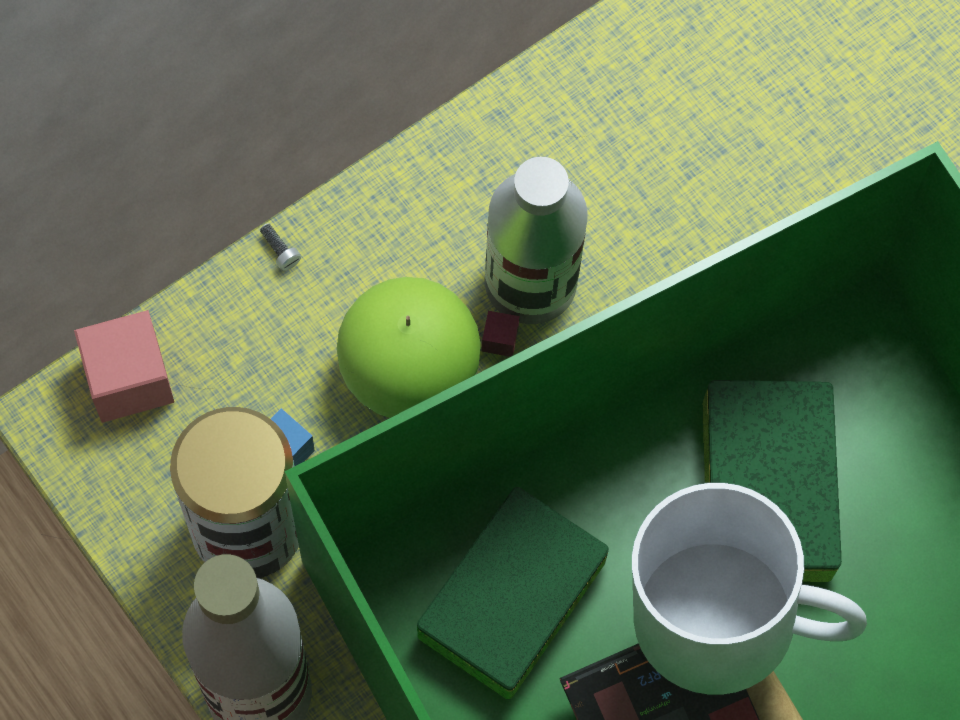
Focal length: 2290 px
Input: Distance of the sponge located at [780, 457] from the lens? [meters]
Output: 1.32 m.
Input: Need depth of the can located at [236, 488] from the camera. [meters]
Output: 1.22 m.
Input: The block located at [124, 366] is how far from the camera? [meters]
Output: 1.33 m.
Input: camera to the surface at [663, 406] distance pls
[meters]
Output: 1.37 m.
